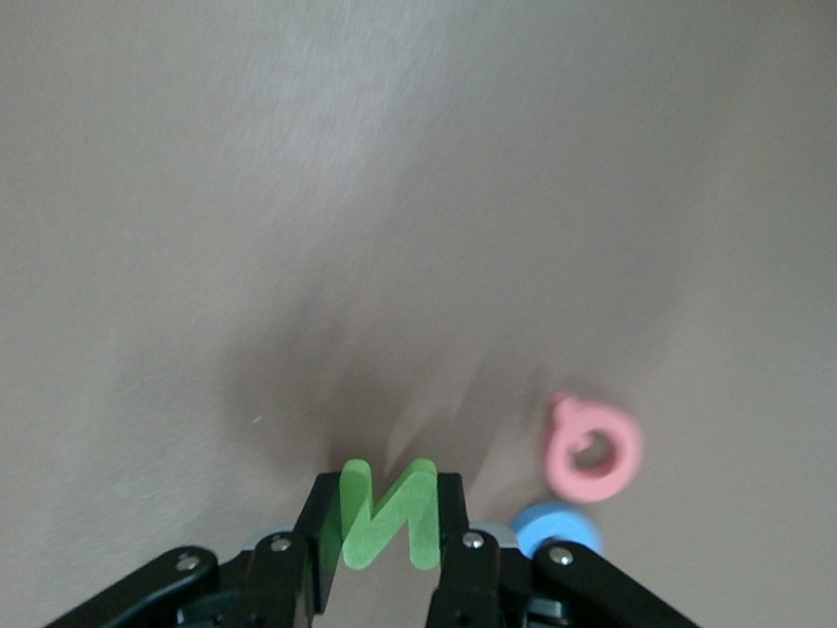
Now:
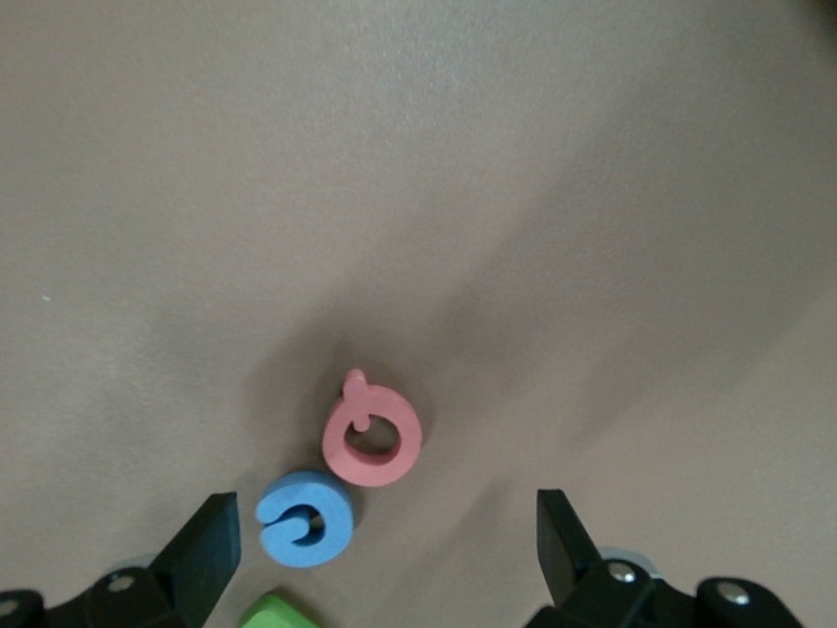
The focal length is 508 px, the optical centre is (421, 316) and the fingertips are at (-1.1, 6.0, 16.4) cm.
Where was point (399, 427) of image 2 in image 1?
[613, 435]
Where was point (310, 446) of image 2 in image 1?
[534, 481]
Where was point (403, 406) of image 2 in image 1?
[613, 414]
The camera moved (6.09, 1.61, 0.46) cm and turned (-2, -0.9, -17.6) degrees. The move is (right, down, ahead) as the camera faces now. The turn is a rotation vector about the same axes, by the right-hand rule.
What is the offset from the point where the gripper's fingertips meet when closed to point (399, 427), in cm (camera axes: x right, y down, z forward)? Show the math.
Match in image 1: (613, 435)
Lens distortion: small
Corrected for the turn = (613, 435) rotated by (2, 0.9, 17.6) degrees = (578, 471)
Shift in x = 578 - 399 = 179 px
Pixels from centre = 578 - 421 = 157 px
Depth = (focal length · move right - pixels from centre · move ahead) / shift = (508 · 6.09 - 157 · 0.46) / 179 = (3093.72 - 72.22) / 179 = 3021.5 / 179 = 16.9 cm
Right of the camera = (x - centre x) · depth / focal length = (399 - 421) · 16.9 / 508 = -0.7 cm
Down from the camera = (y - centre y) · depth / focal length = (427 - 316) · 16.9 / 508 = 3.7 cm
Offset = (right, down, depth) - fingertips = (-0.7, 3.7, 16.9) - (-1.1, 6.0, 16.4) = (0.4, -2.3, 0.5) cm
Between the fingers? no
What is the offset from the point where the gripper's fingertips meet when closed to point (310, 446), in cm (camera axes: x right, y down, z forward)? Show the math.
Match in image 1: (534, 481)
Lens distortion: small
Corrected for the turn = (534, 481) rotated by (2, 0.9, 17.6) degrees = (489, 490)
Shift in x = 489 - 310 = 179 px
Pixels from centre = 489 - 421 = 68 px
Depth = (focal length · move right - pixels from centre · move ahead) / shift = (508 · 6.09 - 68 · 0.46) / 179 = (3093.72 - 31.28) / 179 = 3062.44 / 179 = 17.1 cm
Right of the camera = (x - centre x) · depth / focal length = (310 - 421) · 17.1 / 508 = -3.7 cm
Down from the camera = (y - centre y) · depth / focal length = (446 - 316) · 17.1 / 508 = 4.4 cm
Offset = (right, down, depth) - fingertips = (-3.7, 4.4, 17.1) - (-1.1, 6.0, 16.4) = (-2.6, -1.6, 0.7) cm
Between the fingers? maybe
